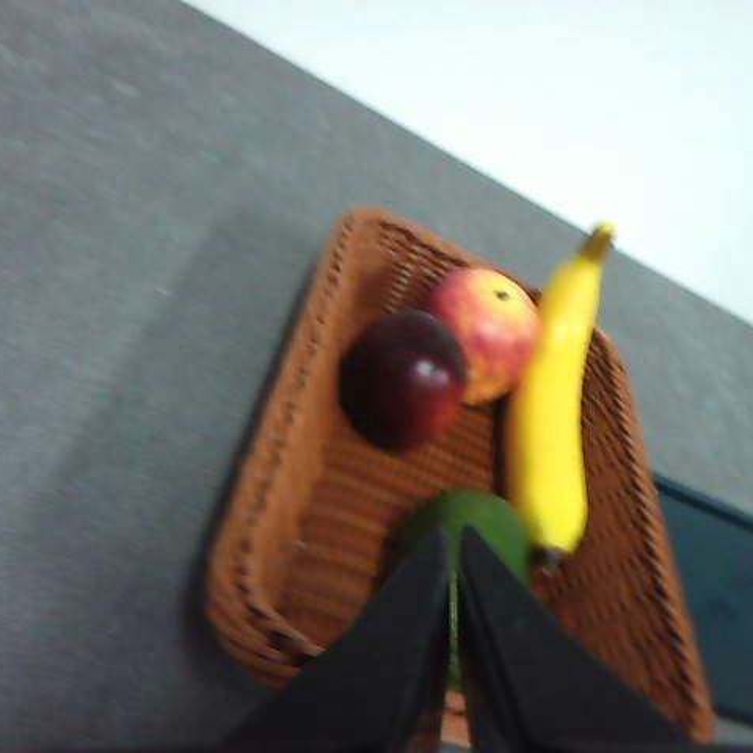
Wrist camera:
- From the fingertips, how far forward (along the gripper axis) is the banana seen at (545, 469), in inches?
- Approx. 8.3in.
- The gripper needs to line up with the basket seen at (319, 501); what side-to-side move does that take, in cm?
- 6.1cm to the left.
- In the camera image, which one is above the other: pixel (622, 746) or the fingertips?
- The fingertips.
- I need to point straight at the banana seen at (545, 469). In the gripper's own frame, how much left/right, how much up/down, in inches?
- 1.7in to the right; 3.8in down.
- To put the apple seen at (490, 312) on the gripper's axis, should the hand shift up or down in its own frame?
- Down.
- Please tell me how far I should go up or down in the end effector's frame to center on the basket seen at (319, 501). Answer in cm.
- 9.2cm down.
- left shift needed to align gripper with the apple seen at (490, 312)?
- No.
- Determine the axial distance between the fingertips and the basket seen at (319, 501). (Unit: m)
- Approx. 0.173m.
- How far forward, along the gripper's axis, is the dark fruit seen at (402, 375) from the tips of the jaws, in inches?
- Approx. 8.0in.
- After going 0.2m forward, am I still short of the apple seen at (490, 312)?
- Yes.
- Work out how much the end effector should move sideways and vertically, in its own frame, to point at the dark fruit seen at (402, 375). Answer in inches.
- 1.0in to the left; 1.7in down.
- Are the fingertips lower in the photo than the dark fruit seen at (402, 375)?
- Yes.
